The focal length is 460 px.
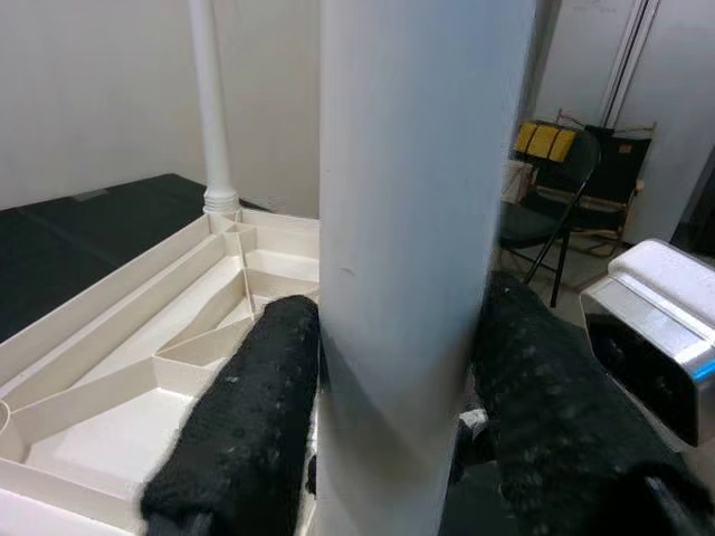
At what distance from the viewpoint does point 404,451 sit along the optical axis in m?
0.093

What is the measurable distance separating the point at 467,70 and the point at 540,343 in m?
0.043

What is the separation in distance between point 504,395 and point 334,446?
4.1 centimetres

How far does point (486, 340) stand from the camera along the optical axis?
84 millimetres

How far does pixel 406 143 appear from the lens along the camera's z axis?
0.069 m

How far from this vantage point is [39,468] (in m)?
0.314

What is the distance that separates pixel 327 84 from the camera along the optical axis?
0.074 m

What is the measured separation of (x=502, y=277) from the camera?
0.302 ft

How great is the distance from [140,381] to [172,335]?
0.077 metres

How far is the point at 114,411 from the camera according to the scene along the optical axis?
0.367 m

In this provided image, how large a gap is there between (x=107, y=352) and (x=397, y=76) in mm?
439

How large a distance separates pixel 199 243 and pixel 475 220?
59.3cm

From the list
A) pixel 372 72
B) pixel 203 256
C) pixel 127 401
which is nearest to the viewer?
pixel 372 72

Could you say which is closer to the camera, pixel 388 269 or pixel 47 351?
pixel 388 269

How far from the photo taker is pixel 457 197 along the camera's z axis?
0.073 m

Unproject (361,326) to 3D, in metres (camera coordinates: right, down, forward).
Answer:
(0.000, 0.011, 0.084)

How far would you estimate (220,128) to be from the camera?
2.072ft

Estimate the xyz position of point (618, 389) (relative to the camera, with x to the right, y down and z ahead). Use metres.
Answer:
(0.037, 0.017, 0.065)

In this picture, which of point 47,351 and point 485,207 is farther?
point 47,351

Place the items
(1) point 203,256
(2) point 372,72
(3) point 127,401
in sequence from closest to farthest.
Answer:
(2) point 372,72, (3) point 127,401, (1) point 203,256

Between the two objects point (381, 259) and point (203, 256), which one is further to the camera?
point (203, 256)

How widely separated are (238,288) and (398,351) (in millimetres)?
476

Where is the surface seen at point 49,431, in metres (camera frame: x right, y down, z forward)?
(-0.232, 0.123, 0.341)
